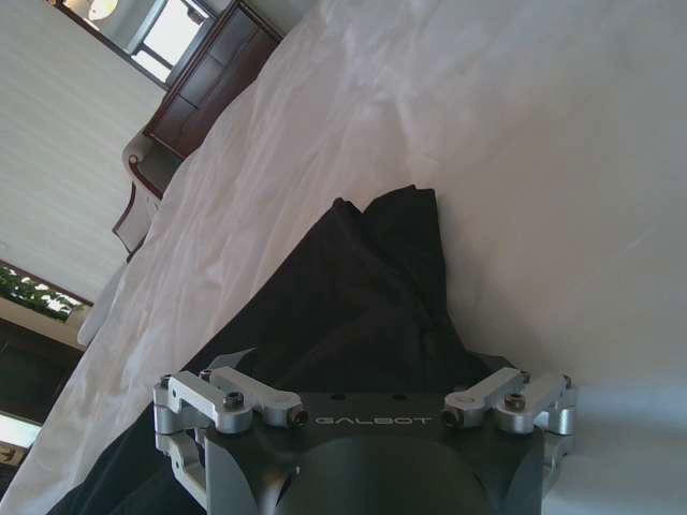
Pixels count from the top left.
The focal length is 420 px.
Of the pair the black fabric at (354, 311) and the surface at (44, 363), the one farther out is the surface at (44, 363).
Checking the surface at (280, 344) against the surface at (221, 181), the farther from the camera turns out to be the surface at (221, 181).
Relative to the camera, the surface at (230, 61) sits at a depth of 111.7 inches.
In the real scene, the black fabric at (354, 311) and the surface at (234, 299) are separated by 9.7 inches, point to point.
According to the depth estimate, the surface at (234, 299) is 18.2 inches from the camera.
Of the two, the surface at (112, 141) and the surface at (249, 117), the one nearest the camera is the surface at (249, 117).
